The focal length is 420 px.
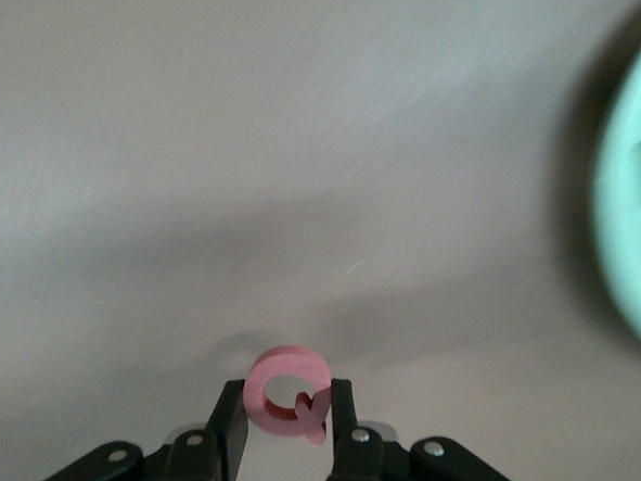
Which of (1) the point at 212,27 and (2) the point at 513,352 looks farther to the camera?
(2) the point at 513,352

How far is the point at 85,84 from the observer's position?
17.8 cm

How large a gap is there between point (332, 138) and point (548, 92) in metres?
0.10

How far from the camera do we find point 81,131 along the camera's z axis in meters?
0.18

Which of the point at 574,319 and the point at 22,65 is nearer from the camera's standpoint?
the point at 22,65

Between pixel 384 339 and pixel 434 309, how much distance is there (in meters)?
0.03

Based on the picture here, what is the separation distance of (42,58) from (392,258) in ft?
0.57

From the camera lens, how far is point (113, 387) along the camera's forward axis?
0.663 feet

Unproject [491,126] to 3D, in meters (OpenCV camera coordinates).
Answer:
(0.076, -0.051, 0.188)

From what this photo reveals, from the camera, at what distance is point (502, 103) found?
187 millimetres

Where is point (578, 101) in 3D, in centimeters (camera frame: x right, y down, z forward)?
(11.4, -6.1, 18.7)

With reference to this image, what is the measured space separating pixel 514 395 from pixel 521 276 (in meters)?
0.06

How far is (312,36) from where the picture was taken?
0.18 meters

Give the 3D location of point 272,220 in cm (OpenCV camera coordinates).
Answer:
(-2.2, -0.9, 19.1)

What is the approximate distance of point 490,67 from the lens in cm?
18.4

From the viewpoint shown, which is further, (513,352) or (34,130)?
(513,352)

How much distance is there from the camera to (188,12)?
0.576 feet

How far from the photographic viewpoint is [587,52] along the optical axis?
0.603 ft

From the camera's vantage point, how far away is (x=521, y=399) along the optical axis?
0.21m

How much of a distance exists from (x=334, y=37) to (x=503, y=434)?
21.0cm

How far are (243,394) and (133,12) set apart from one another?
0.526ft
